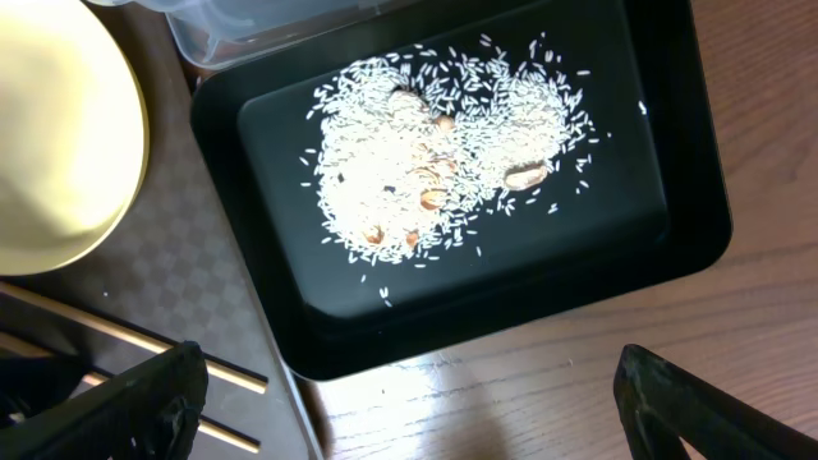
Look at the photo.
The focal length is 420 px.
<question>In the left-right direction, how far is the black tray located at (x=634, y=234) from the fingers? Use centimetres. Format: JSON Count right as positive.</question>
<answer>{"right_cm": 15}</answer>
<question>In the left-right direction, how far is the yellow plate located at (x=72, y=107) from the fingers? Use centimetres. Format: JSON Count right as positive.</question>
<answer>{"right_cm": -21}</answer>
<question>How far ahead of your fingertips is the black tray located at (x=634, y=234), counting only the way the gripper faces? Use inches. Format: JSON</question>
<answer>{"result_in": 7}</answer>
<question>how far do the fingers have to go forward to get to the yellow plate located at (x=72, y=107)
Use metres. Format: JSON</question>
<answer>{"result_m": 0.19}</answer>
